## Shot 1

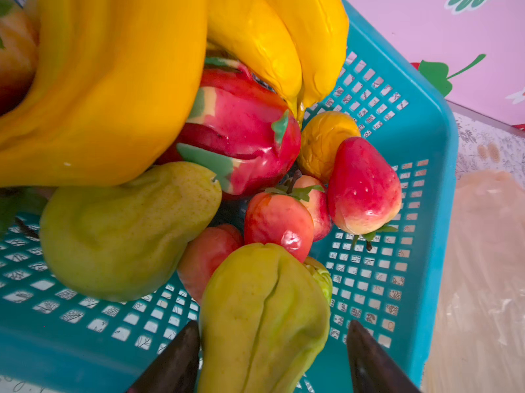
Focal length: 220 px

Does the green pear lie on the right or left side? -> Left
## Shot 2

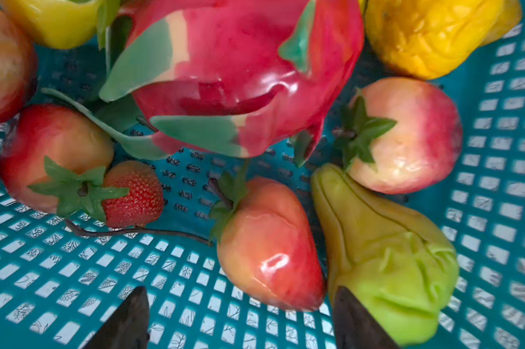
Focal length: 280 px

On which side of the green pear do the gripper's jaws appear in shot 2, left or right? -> Left
